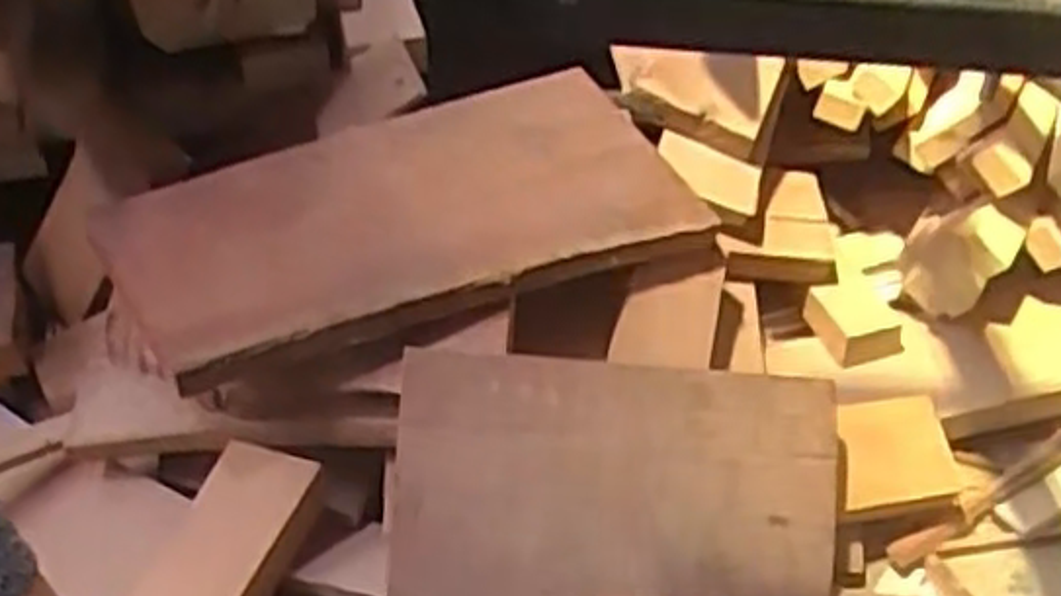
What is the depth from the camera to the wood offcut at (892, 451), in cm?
133.4
